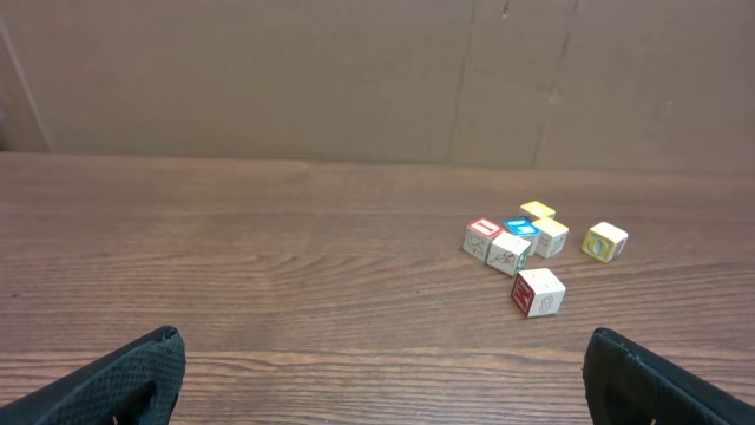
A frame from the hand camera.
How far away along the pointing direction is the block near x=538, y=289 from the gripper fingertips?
About 19.4 centimetres

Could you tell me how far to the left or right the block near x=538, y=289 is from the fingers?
13.6 centimetres right

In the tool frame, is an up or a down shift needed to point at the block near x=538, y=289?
Down

